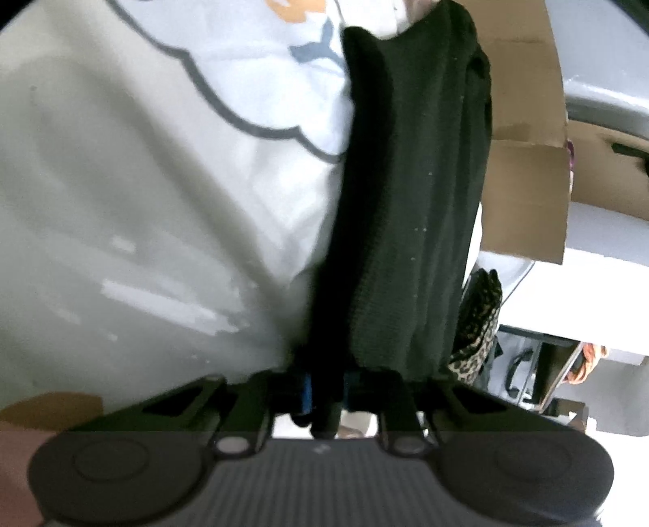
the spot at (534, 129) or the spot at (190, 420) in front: The spot at (190, 420)
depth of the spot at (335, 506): 4 centimetres
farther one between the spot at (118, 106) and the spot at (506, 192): The spot at (506, 192)
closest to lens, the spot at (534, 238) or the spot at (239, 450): The spot at (239, 450)
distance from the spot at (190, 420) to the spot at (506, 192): 62 centimetres
